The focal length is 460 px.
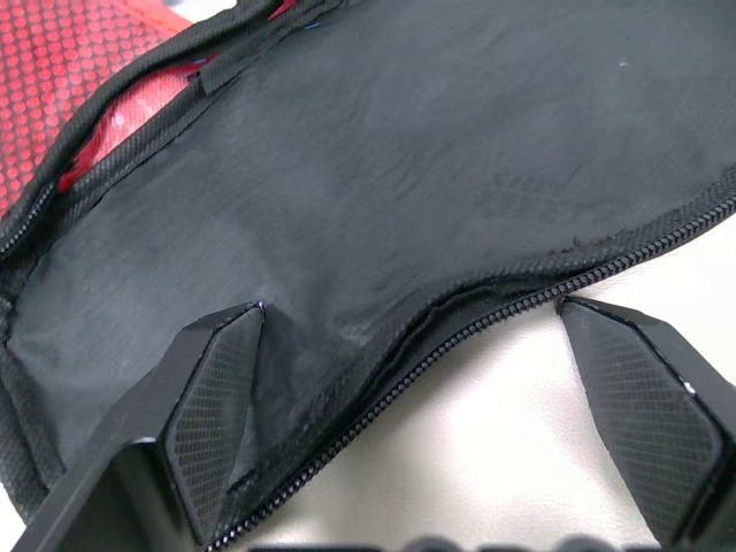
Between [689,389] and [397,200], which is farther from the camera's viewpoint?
[397,200]

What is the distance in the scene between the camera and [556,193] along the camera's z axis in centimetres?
11.1

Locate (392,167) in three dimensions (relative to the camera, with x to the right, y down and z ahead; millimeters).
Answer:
(8, -27, 113)

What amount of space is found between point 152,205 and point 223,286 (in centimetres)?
3.1

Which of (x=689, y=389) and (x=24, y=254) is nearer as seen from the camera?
(x=689, y=389)

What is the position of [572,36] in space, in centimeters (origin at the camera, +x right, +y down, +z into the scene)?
(5.6, -6.4, 11.9)

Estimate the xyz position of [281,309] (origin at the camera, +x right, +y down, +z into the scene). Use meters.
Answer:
(-0.018, 0.008, 0.104)

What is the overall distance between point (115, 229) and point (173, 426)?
75 millimetres

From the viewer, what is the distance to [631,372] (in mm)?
77

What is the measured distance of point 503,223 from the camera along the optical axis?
0.104m

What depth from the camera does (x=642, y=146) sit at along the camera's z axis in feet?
0.356

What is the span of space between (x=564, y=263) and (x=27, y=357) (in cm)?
12.3

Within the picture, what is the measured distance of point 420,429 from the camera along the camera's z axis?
10.0 centimetres

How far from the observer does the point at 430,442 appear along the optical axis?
0.326 ft

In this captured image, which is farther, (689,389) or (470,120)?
(470,120)

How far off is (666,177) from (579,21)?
0.050m

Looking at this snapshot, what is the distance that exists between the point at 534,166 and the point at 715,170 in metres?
0.040

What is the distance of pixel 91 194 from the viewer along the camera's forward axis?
0.120m

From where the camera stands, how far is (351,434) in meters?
0.095

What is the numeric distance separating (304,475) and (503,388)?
0.047m

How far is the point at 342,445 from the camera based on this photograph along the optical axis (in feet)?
0.307
